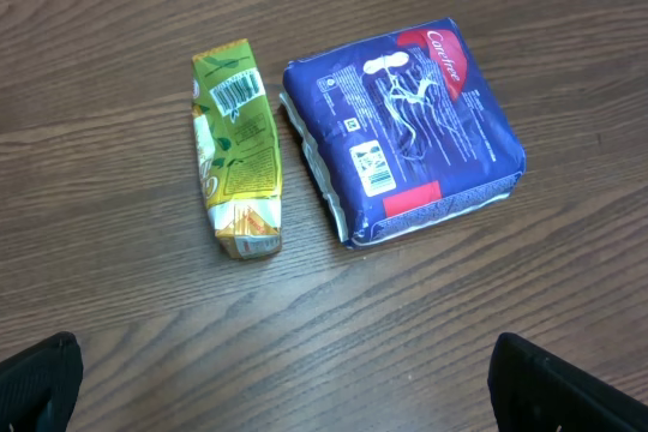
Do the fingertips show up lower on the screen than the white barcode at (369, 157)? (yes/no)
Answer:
Yes.
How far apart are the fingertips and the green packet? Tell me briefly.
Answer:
roughly 17.0 centimetres
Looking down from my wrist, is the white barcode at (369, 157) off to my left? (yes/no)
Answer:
No
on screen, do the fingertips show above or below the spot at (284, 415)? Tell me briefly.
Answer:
In the image, the fingertips are above the spot at (284, 415).
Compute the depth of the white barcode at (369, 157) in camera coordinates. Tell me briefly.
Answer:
Around 23.6 centimetres.
